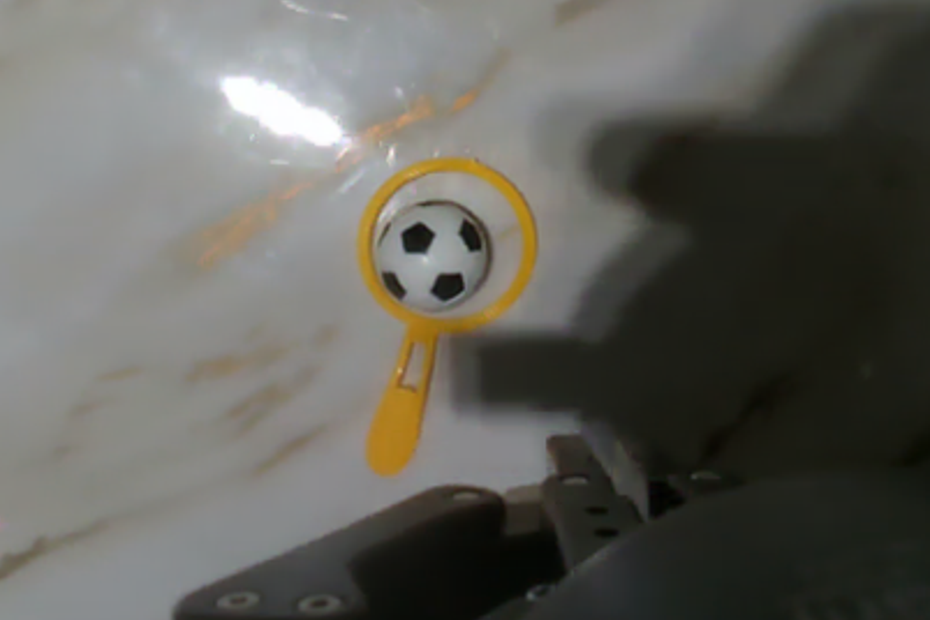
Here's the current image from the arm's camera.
(1) What width must the gripper clear to close on the tiny black-and-white ball @ (433, 255)?
(a) 2.4 inches (b) 1.4 inches
Solution: (b) 1.4 inches
(2) what depth is the tiny black-and-white ball @ (433, 255) at
(a) 22.4 inches (b) 7.0 inches (c) 4.0 inches (d) 12.6 inches
Solution: (d) 12.6 inches
